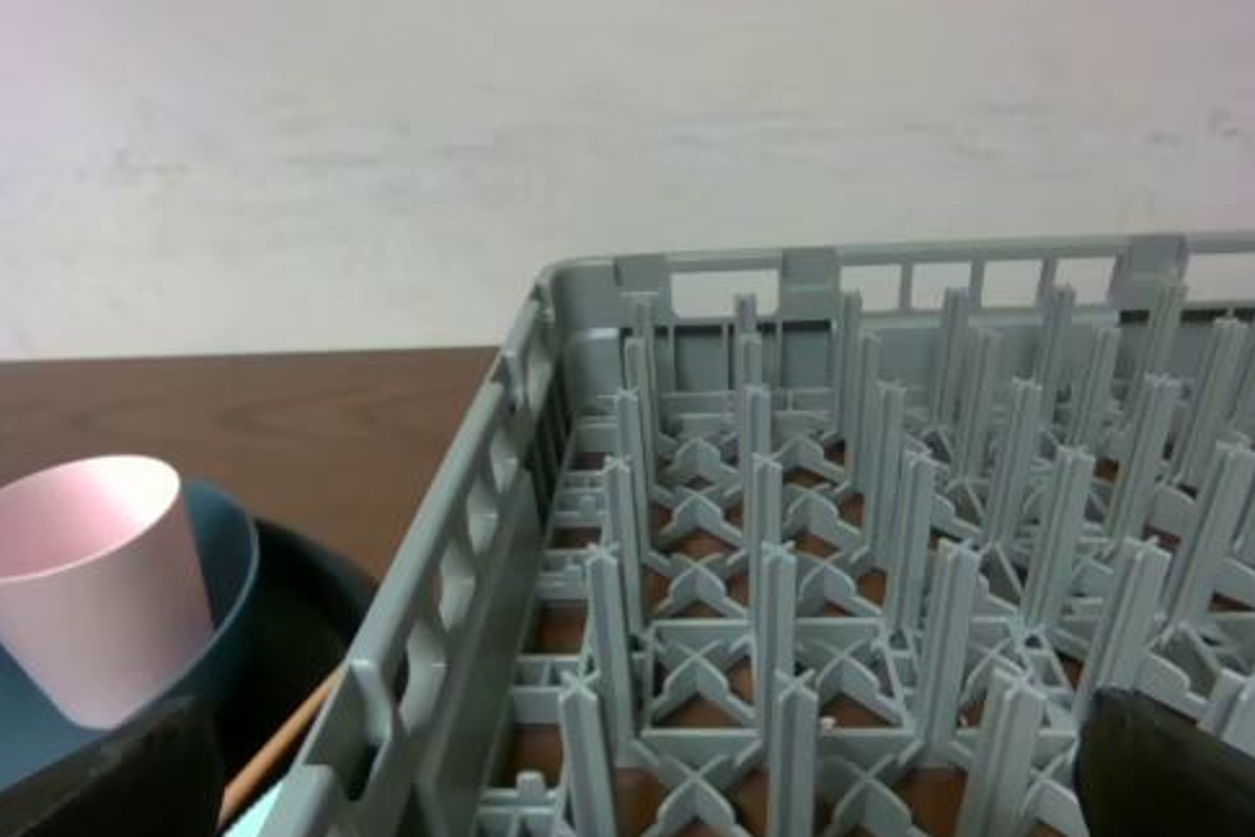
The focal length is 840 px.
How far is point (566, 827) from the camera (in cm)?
25.3
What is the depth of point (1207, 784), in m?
0.072
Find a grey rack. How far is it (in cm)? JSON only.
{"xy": [832, 517], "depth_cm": 38.3}
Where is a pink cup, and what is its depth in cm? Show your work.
Pixel: (117, 603)
Edges: (6, 649), (181, 501)
Size in pixels = √((181 − 6)² + (649 − 501)²) = 229 px
Real size ≈ 7.9 cm
Depth = focal length × real size / size in pixels = 840 × 7.9 / 229 = 29.0 cm
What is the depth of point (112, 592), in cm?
28.2
